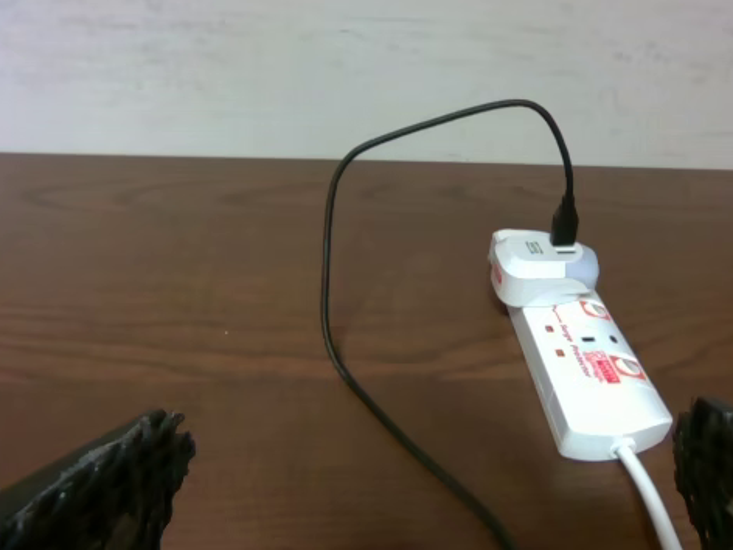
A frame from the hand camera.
gap fingertips the white adapter @ column 544, row 263:
262mm
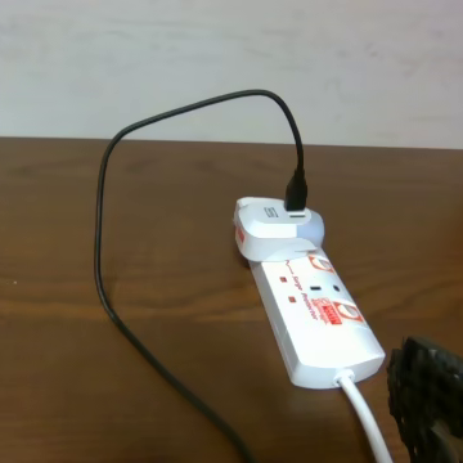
gap fingertips the charger @ column 277, row 230:
259mm
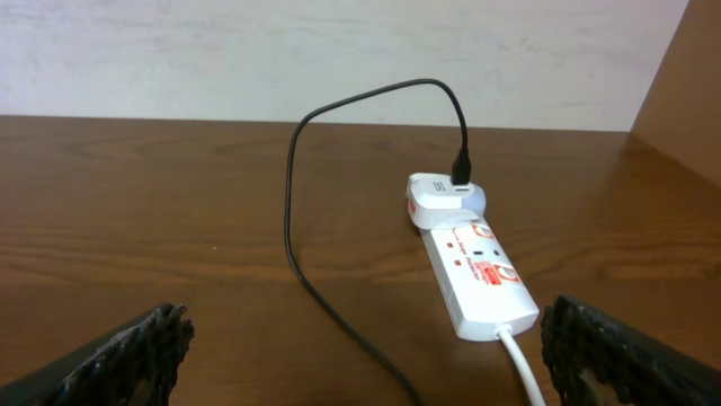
gap fingertips the socket @ column 479, row 271:
229mm
